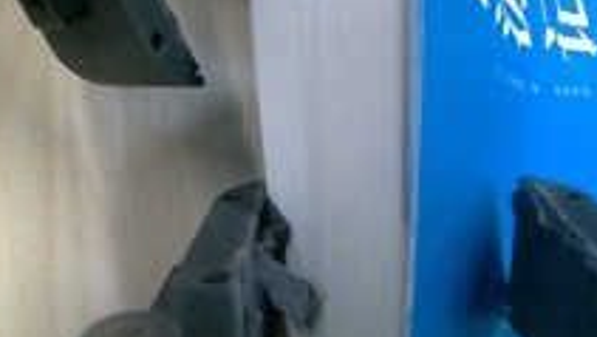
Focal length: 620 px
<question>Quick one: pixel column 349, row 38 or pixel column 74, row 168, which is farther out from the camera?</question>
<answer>Pixel column 74, row 168.</answer>
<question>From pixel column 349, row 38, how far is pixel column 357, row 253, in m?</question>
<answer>Best guess: 0.027 m.</answer>
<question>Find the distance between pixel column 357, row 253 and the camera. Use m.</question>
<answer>Maybe 0.079 m.</answer>
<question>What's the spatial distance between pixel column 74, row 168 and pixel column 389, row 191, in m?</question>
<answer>About 0.079 m apart.</answer>
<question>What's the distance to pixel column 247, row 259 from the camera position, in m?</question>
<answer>Roughly 0.078 m.</answer>
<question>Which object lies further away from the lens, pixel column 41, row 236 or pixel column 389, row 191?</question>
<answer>Pixel column 41, row 236, by depth.</answer>
